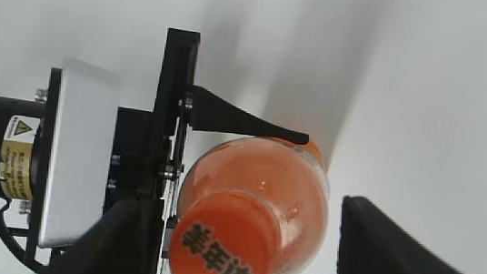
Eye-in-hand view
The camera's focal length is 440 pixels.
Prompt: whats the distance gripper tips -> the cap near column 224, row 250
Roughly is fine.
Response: 7 millimeters

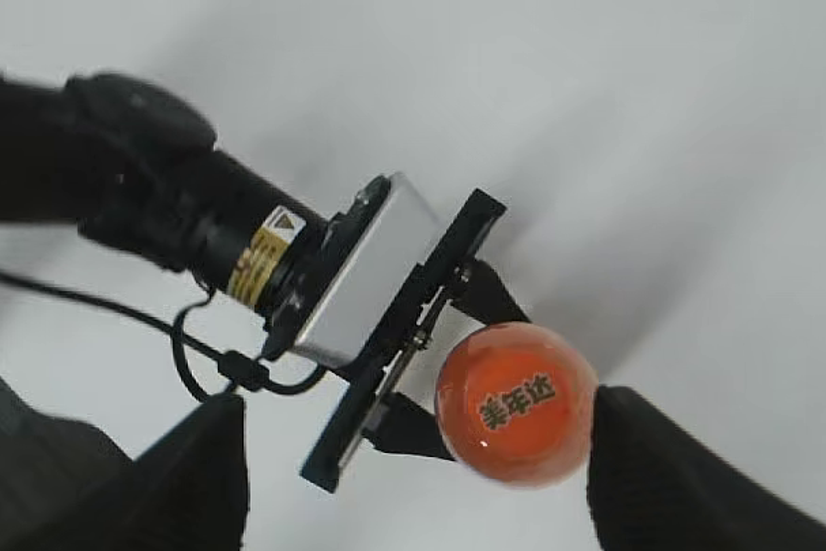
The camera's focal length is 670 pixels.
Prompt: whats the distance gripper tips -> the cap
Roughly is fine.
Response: 65 millimeters

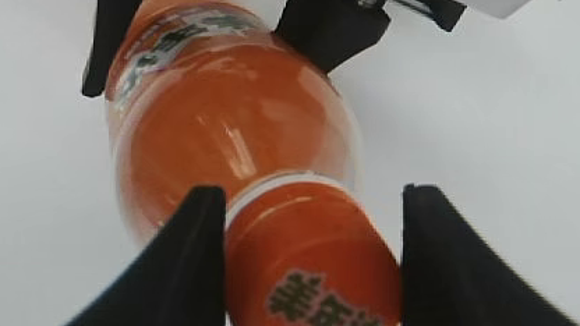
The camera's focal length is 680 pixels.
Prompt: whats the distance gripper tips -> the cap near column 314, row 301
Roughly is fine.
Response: 18 millimeters

